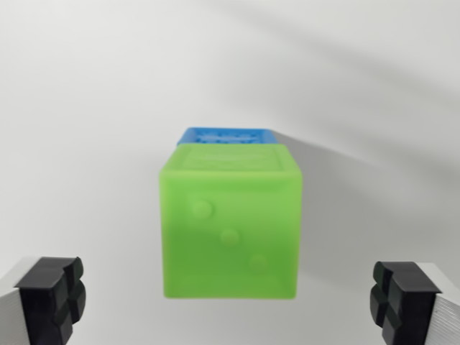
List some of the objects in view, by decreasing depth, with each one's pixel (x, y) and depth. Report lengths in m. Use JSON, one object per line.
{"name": "blue cube block", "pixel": [195, 135], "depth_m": 0.208}
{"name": "green cube block", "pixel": [231, 214], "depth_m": 0.137}

